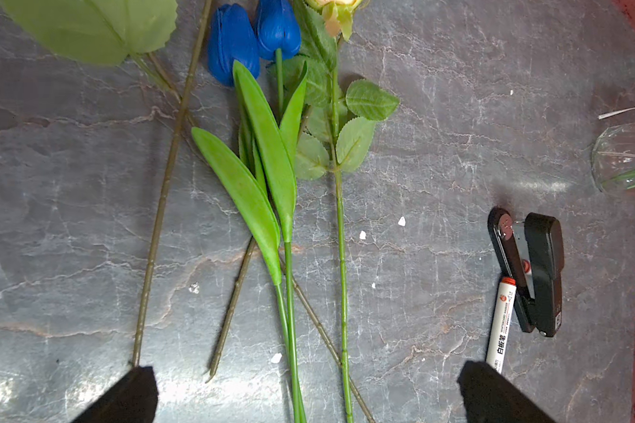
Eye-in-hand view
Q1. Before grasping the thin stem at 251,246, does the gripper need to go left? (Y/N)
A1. Y

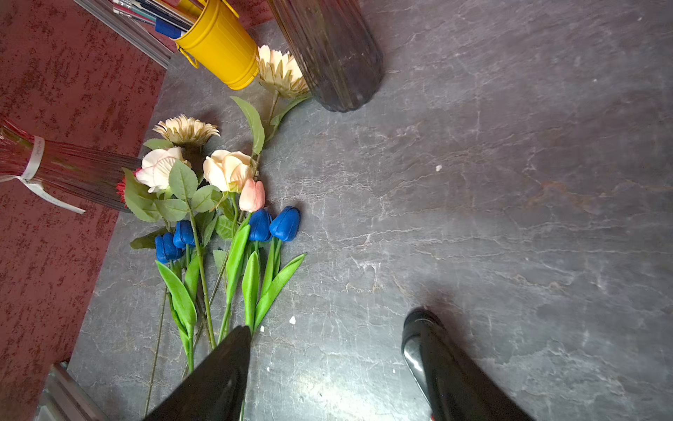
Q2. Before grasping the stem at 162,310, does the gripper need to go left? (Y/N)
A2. Y

